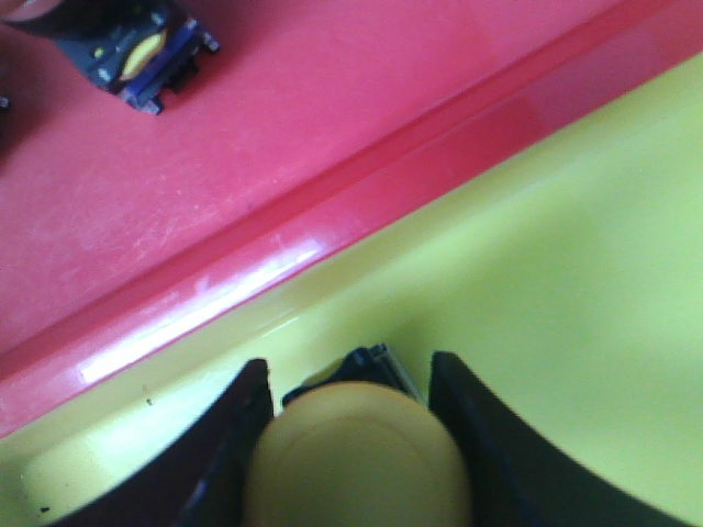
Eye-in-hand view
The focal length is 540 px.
[request] At what distance from the camera does point (x=610, y=378) appear? In millimeters, please. A rough figure will do. Answer in a sentence.
[reply] The distance from the camera to point (x=610, y=378) comes out to 164 millimetres.
[request] For this image, determine the depth of point (x=10, y=197). In millimeters, please. A rough figure will do. Answer in a sentence.
[reply] The z-distance from the camera to point (x=10, y=197) is 174 millimetres.
[request] Point (x=276, y=134) is how far from point (x=567, y=334)? In millimeters, please. A rough figure will do. Answer in a sentence.
[reply] In the real scene, point (x=567, y=334) and point (x=276, y=134) are separated by 108 millimetres, point to point.
[request] Estimate the distance between the camera and point (x=110, y=485). In millimeters, please. A rough figure will do. Answer in a sentence.
[reply] Point (x=110, y=485) has a depth from the camera of 174 millimetres.
[request] Estimate depth: point (x=567, y=334). In millimeters, please. A rough figure will do. Answer in a sentence.
[reply] Point (x=567, y=334) is at a depth of 164 millimetres.
[request] Checking: how far is point (x=423, y=124) from my camera right now? In millimeters, please. A rough figure will do. Answer in a sentence.
[reply] In camera coordinates, point (x=423, y=124) has a depth of 158 millimetres.
